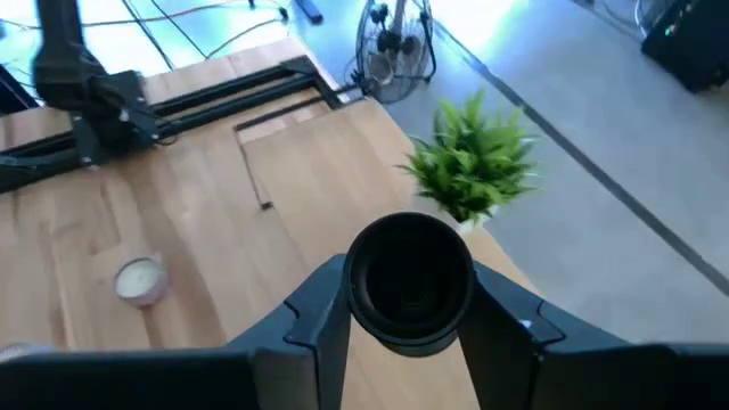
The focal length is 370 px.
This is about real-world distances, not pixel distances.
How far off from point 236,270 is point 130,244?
171 mm

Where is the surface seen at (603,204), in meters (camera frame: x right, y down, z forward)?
(1.085, -0.012, 1.727)

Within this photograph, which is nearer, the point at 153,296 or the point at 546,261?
the point at 153,296

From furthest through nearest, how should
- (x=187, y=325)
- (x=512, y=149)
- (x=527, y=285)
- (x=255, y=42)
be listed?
(x=255, y=42) > (x=187, y=325) > (x=527, y=285) > (x=512, y=149)

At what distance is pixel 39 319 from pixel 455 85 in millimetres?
2120

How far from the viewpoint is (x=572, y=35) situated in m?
2.539

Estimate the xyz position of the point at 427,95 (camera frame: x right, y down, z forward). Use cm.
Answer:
(31.7, -64.2, 212.0)

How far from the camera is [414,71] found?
6.381ft

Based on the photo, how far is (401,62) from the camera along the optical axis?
189.4 cm

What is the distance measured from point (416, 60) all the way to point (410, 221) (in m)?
1.966

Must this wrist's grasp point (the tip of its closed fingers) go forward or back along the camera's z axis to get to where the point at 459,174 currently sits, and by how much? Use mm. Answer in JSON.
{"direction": "forward", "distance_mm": 204}

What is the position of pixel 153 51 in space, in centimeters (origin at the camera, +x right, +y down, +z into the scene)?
(-131.8, -93.3, 220.1)

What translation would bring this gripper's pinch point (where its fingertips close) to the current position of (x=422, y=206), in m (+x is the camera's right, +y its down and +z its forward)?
(0.042, -0.019, 0.285)

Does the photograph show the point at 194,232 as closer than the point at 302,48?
Yes

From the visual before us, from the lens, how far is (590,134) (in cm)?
201.1

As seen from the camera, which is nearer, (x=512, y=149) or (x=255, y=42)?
(x=512, y=149)

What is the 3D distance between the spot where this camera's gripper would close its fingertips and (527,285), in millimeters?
327

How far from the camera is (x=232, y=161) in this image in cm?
64.9

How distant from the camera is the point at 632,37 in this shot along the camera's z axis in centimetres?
256.0

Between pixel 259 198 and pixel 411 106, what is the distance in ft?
5.237

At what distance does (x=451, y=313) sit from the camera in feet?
0.302

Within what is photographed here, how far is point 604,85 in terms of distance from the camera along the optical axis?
88.61 inches

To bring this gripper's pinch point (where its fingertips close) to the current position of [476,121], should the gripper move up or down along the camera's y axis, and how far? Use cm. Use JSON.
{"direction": "up", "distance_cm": 9.2}

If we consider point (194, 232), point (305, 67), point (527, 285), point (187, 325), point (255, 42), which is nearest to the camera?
point (527, 285)

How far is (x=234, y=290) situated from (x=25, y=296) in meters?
0.281

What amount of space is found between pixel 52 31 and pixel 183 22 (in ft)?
7.339

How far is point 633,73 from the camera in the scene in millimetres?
2335
